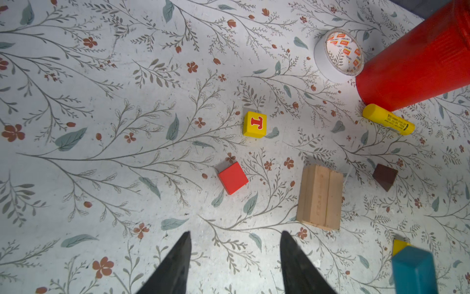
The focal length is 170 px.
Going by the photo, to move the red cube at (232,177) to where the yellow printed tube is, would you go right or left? right
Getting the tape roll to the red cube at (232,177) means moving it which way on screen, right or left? left
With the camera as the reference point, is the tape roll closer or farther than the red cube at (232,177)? farther
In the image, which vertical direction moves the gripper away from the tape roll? down
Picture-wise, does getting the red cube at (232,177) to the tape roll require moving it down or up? up
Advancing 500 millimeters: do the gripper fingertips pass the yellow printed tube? yes
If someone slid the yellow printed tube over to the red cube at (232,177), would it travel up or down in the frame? down
